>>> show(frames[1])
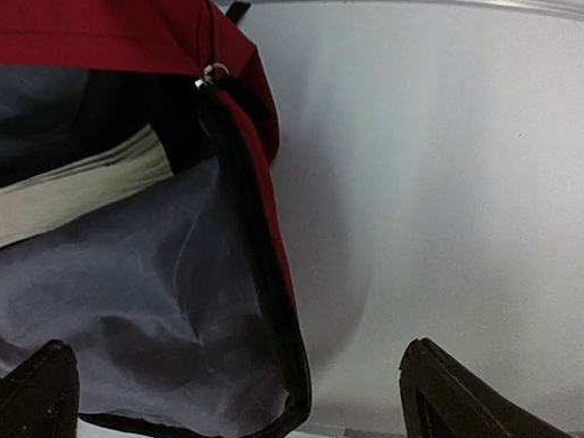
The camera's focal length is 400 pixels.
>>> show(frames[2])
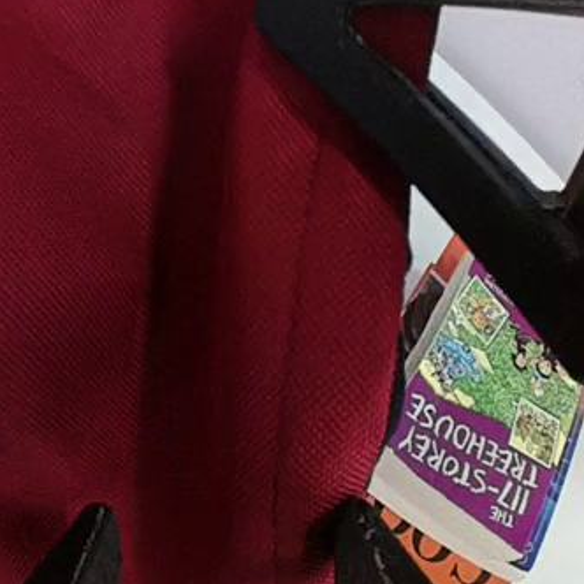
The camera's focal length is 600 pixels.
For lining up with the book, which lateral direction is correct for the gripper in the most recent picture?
right

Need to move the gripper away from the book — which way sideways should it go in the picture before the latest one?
right

